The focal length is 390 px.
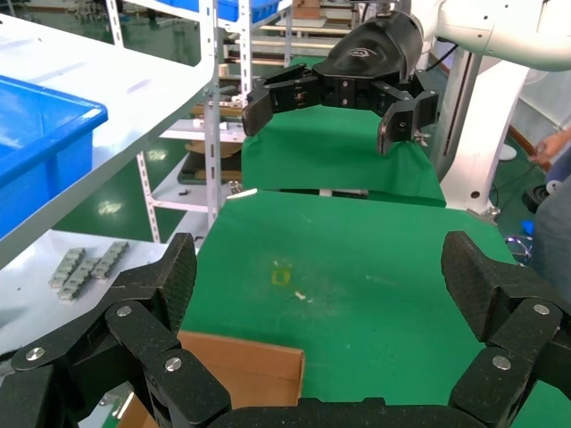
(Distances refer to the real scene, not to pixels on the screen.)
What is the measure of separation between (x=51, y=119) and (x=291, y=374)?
39.3cm

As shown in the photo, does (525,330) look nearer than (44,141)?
Yes

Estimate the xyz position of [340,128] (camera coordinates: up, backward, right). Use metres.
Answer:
(0.286, -1.309, 0.184)

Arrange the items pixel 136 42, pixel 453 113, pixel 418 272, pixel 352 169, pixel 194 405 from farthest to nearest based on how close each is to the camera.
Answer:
pixel 136 42 → pixel 453 113 → pixel 352 169 → pixel 418 272 → pixel 194 405

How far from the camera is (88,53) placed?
62.7cm

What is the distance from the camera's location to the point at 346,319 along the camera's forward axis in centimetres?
59.2

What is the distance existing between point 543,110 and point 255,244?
11.687 feet

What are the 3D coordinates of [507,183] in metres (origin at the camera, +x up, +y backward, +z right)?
(0.233, -2.910, 1.682)

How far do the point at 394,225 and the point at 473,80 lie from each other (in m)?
1.220

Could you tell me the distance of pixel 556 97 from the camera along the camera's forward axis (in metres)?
3.130

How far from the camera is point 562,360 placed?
0.097 meters

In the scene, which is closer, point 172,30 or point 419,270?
point 419,270

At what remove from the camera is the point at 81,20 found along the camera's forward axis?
14.934ft

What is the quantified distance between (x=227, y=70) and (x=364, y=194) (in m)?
0.936

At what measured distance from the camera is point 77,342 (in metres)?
0.096

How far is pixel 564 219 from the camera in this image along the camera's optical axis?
162.6 cm

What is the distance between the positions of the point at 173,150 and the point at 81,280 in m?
2.398

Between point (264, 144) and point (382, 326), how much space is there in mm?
894

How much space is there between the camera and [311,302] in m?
0.620

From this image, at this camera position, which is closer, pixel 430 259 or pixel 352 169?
pixel 430 259

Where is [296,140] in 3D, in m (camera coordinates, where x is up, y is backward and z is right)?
(0.251, -1.332, 0.038)

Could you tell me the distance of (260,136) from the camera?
133.4 cm

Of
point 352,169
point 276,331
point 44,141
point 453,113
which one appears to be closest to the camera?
point 44,141
